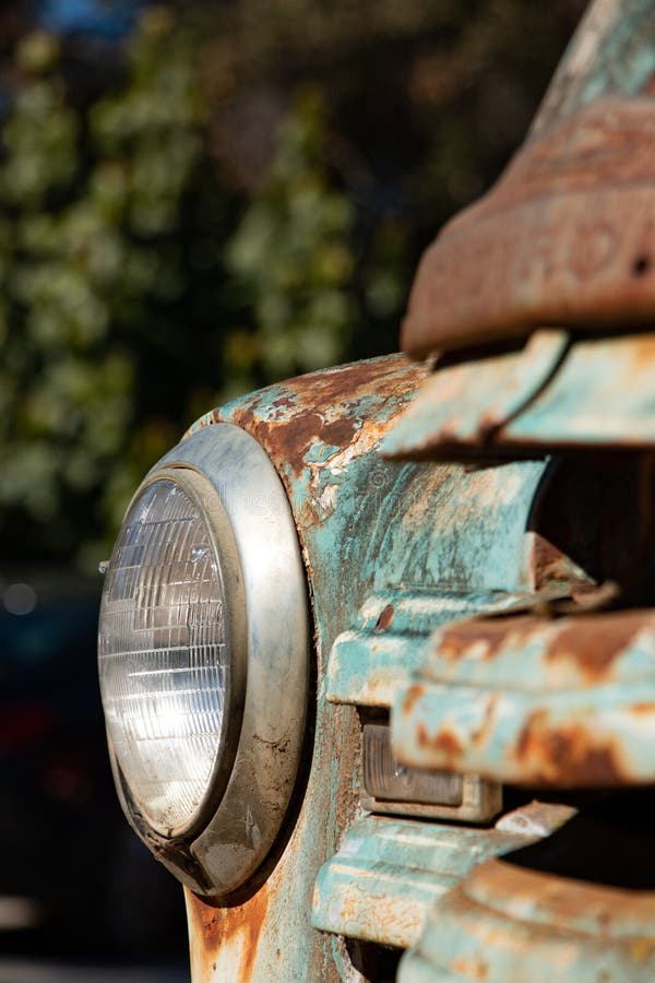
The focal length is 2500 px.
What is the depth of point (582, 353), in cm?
87.7
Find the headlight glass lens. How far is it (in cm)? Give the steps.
Location: (164, 655)
Edges: (164, 478), (167, 832)
Span in pixels = sqrt((167 - 164)^2 + (832 - 478)^2) = 354 px
Real span: about 17.5 cm
Depth = focal length * real span / span in pixels = 2500 * 17.5 / 354 = 123.6 cm
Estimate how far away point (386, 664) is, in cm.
108.9
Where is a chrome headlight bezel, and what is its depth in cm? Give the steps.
Location: (253, 663)
Edges: (234, 889), (247, 434)
Span in pixels = sqrt((247 - 234)^2 + (889 - 434)^2) = 455 px
Real span: about 21.9 cm
Depth = focal length * real span / span in pixels = 2500 * 21.9 / 455 = 120.3 cm
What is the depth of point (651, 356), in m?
0.862
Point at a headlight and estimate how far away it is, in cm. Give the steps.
Location: (206, 656)
Edges: (203, 889), (210, 427)
Span in pixels = sqrt((210 - 203)^2 + (889 - 427)^2) = 462 px
Real span: about 22.5 cm
Depth = focal length * real span / span in pixels = 2500 * 22.5 / 462 = 121.8 cm
